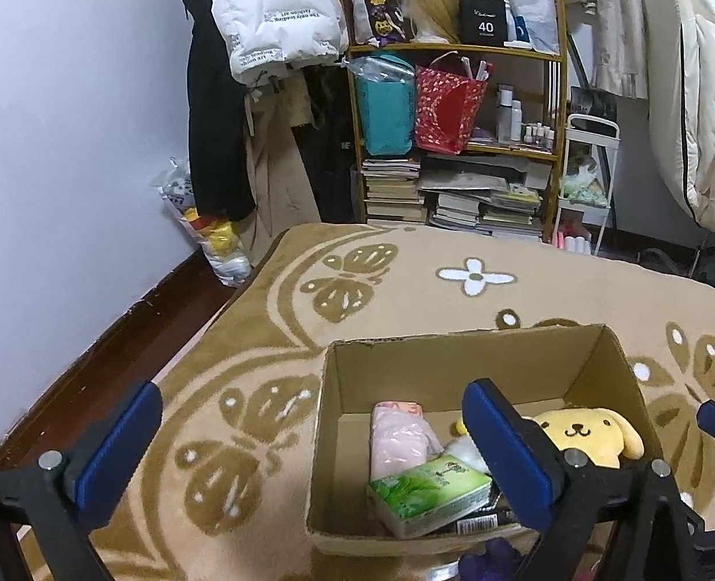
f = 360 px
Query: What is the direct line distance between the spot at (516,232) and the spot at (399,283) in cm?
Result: 85.9 cm.
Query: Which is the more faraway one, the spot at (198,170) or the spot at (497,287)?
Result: The spot at (198,170).
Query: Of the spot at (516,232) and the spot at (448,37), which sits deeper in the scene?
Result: The spot at (516,232).
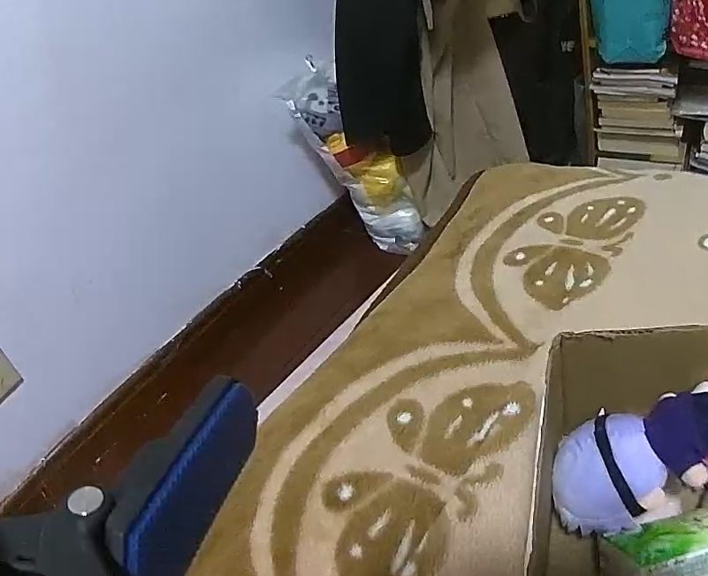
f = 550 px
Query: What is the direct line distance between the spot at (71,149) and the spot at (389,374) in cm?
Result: 76.7 cm.
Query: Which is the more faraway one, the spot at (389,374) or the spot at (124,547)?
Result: The spot at (389,374).
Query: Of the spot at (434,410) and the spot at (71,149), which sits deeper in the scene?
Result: The spot at (71,149).
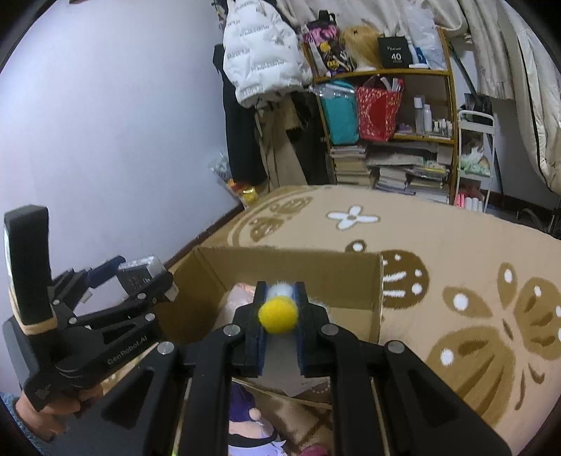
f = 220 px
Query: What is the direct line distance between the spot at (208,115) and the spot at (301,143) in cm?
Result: 57.3 cm.
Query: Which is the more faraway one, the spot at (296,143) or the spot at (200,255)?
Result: The spot at (296,143).
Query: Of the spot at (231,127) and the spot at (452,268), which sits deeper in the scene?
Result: The spot at (231,127).
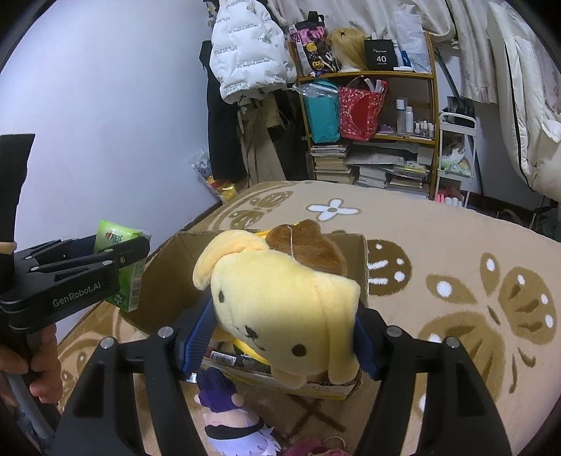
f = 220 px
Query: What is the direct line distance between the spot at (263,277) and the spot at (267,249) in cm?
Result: 2.0 cm.
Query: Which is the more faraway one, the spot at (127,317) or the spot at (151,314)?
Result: The spot at (151,314).
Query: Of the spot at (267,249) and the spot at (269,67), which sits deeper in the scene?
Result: The spot at (269,67).
